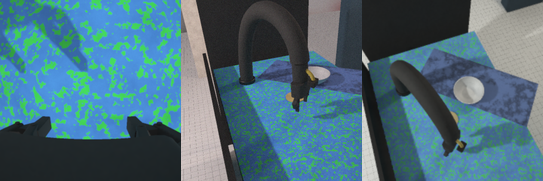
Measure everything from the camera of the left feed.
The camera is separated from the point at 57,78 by 0.16 metres.
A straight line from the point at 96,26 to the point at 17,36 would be 0.11 metres long.
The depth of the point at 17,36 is 0.16 metres.
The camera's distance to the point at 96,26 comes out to 0.15 metres.
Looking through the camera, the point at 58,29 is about 0.15 metres away.
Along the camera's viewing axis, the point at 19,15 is 0.15 metres out.
